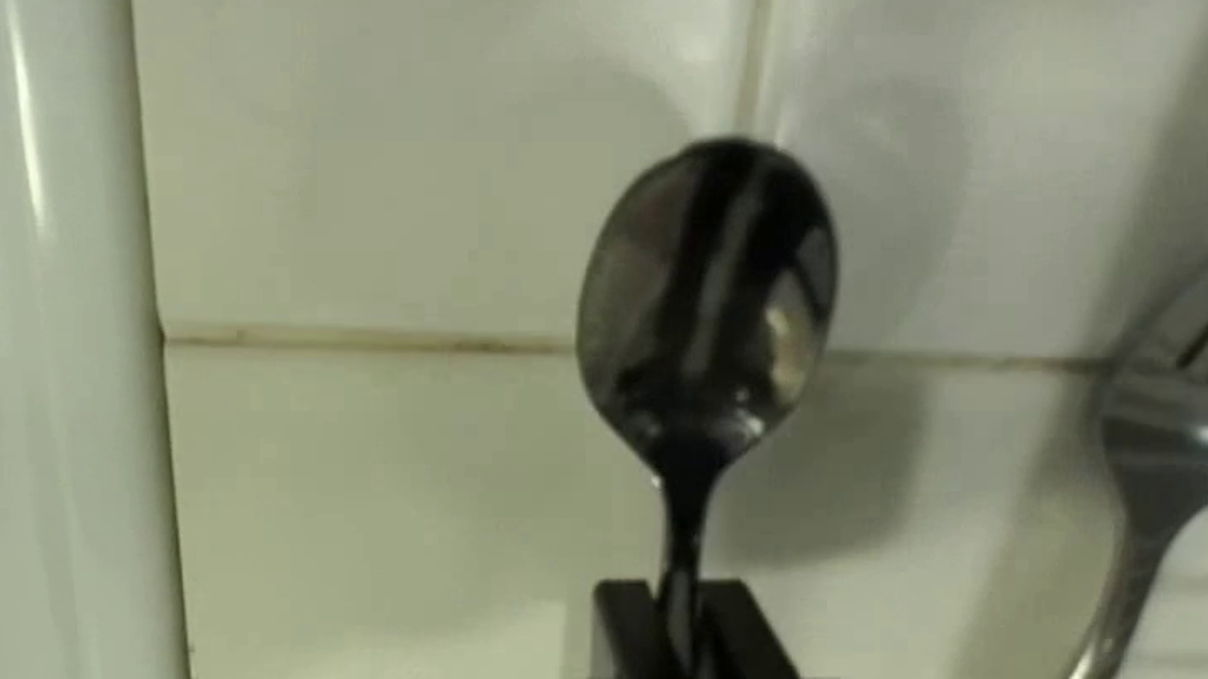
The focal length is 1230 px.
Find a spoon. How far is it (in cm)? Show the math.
Position in the image: (713, 287)
Edge pixels: (575, 349), (774, 430)
Apparent size = √((774 − 575)² + (430 − 349)²) = 215 px
Real size ≈ 2.8 cm
Depth = focal length × real size / apparent size = 1230 × 2.8 / 215 = 16.0 cm
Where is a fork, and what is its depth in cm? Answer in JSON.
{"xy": [1190, 431], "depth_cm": 18.1}
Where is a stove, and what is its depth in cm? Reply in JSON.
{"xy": [64, 453], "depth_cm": 19.0}
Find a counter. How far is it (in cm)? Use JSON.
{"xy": [364, 555], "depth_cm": 19.8}
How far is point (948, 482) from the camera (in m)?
0.192
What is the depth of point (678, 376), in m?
0.156
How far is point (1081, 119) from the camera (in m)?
0.163
